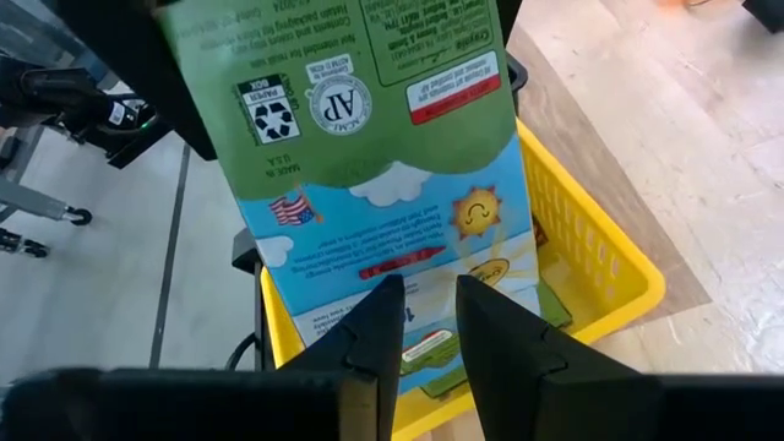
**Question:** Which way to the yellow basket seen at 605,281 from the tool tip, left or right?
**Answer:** Right

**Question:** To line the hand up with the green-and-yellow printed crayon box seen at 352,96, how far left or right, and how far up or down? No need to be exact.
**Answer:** Left by 2 centimetres, then up by 5 centimetres

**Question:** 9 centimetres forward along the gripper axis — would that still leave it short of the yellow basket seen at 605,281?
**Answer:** No

